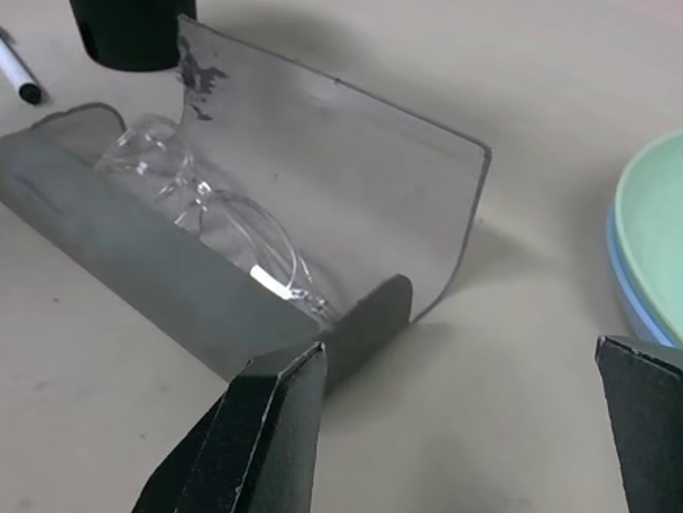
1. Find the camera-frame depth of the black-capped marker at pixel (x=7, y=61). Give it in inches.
Maybe 11.6 inches.
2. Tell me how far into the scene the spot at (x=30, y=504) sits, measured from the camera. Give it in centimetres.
It's 15.2 centimetres away.
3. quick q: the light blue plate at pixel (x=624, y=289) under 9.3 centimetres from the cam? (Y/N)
N
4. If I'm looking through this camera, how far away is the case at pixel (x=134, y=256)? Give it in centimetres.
Depth: 17.6 centimetres.
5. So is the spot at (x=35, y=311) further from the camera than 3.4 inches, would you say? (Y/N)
Y
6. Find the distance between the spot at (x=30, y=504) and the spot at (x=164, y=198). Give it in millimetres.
About 106 millimetres apart.
